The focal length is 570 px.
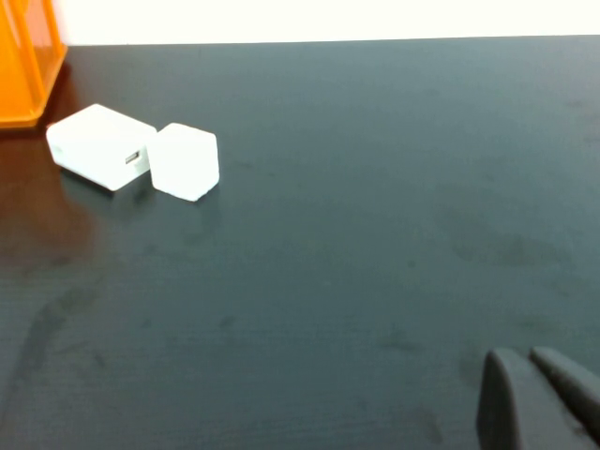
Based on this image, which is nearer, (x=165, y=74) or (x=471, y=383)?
(x=471, y=383)

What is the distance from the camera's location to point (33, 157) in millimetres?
379

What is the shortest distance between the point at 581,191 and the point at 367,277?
165 millimetres

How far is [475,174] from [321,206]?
0.110 meters

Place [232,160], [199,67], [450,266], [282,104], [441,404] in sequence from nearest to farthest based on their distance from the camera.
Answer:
[441,404], [450,266], [232,160], [282,104], [199,67]

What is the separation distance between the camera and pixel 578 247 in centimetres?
32.5

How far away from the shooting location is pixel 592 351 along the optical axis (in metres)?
0.271

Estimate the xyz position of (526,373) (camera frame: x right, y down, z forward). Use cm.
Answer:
(4.1, 2.4, 10.2)

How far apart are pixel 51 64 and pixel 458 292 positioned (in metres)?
0.351

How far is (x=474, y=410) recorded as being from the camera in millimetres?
245

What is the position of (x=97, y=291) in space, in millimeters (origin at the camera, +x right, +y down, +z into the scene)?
(-102, 27, 292)

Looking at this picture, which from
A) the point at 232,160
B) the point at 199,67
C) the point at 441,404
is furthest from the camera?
the point at 199,67

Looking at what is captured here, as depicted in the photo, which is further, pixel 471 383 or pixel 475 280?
pixel 475 280

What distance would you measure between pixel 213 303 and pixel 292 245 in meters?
0.060

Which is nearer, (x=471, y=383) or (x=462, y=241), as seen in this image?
(x=471, y=383)

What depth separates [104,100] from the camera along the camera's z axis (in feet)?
1.444

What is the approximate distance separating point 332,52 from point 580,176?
24.6 centimetres

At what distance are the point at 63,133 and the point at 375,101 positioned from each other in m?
0.231

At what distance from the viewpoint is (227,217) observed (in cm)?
33.8

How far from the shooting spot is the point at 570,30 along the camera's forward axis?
56.1 centimetres

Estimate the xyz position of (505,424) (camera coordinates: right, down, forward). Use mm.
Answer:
(36, 32, 98)

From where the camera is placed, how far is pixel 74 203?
1.131ft

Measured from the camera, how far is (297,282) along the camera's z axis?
29.9 cm
